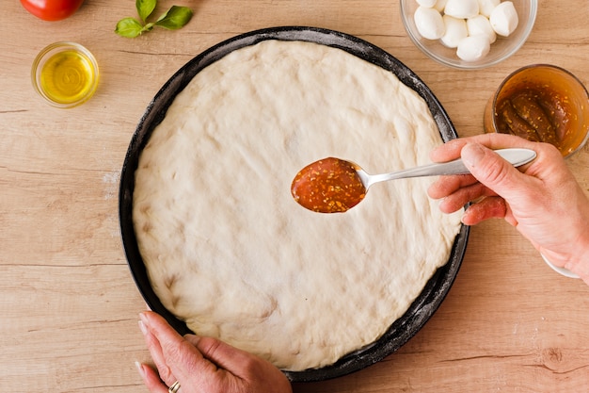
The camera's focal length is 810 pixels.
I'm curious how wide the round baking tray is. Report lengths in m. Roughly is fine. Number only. 0.33
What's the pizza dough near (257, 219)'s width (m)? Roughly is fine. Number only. 0.30
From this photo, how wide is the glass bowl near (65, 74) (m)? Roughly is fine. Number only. 0.06
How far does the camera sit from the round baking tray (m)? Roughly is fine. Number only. 0.77
